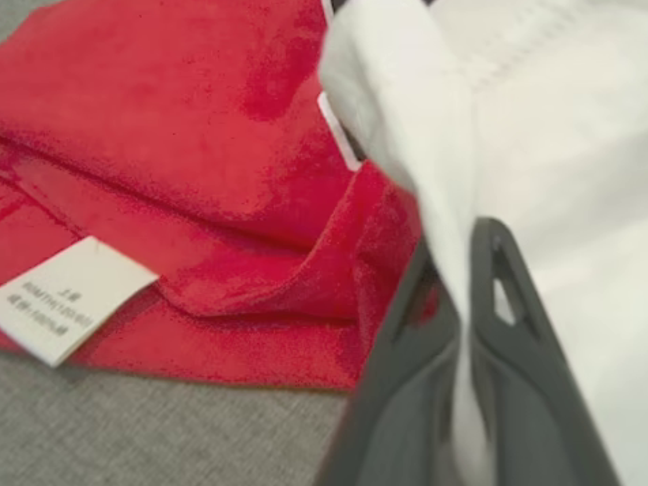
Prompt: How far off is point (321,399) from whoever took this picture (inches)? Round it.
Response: That's 7 inches.

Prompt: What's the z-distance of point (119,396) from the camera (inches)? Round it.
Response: Its depth is about 7 inches.

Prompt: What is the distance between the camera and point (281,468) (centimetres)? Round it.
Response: I'd say 17 centimetres.

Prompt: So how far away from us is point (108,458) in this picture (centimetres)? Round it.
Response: That's 17 centimetres.

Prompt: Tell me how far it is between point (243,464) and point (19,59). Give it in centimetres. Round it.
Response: It's about 13 centimetres.

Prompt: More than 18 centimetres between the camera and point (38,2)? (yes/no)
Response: Yes

